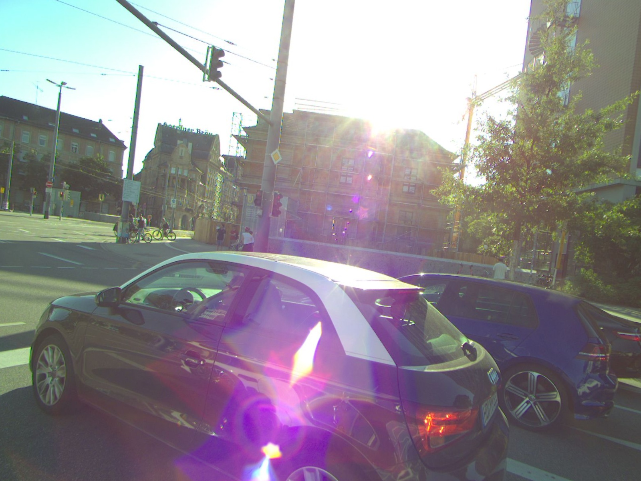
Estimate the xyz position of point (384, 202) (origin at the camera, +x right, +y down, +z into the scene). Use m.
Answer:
(6.19, -3.50, 37.69)

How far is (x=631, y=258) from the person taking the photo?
23.8 meters

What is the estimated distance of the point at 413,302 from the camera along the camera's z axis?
96.8 inches

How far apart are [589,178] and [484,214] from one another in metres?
2.50

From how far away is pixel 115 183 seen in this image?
254 ft

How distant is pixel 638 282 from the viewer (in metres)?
21.7

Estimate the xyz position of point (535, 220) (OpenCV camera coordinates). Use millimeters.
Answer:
(4797, -425, 8608)

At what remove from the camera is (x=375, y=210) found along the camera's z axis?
38.1 m

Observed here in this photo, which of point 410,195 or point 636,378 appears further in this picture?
point 410,195

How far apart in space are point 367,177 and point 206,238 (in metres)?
15.7

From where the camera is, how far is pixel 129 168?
2456 cm

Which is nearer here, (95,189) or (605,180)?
(605,180)

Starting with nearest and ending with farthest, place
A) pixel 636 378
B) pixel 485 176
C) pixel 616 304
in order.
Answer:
pixel 636 378, pixel 485 176, pixel 616 304

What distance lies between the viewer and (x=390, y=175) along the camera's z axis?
38063 millimetres

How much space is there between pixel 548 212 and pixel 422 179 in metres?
30.3

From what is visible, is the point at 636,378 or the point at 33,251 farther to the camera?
the point at 33,251

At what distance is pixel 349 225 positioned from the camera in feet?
123

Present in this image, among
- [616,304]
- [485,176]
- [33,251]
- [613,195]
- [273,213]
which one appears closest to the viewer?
[485,176]

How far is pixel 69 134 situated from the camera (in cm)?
8087

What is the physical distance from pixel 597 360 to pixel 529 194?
573cm

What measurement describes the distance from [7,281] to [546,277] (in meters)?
36.4

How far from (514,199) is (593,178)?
1.65 metres

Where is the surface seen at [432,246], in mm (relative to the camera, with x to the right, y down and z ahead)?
(10816, 577, 37754)
